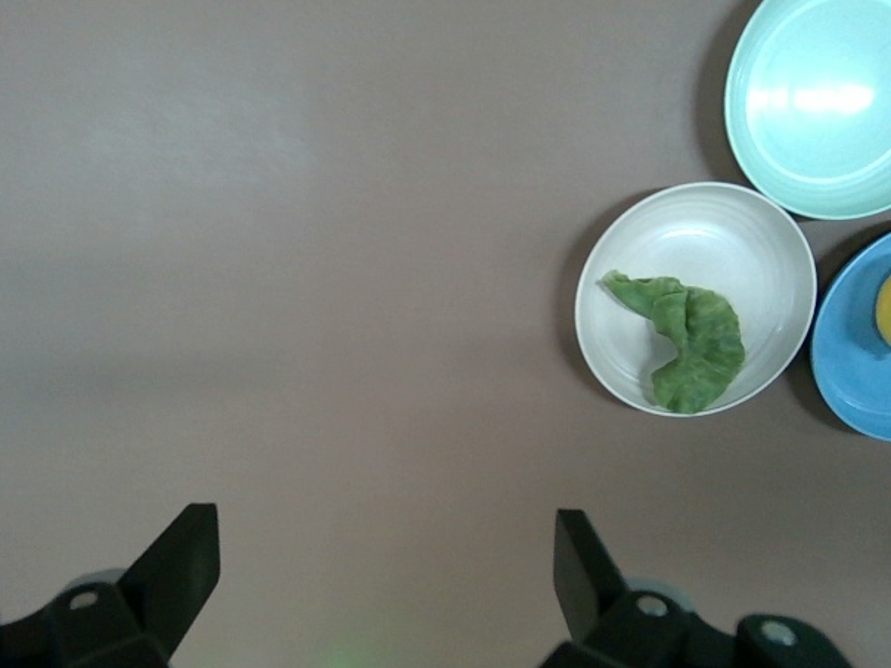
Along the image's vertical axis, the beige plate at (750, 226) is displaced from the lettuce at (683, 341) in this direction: up.
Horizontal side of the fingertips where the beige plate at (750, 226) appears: right
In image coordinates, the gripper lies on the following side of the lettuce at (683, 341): left.
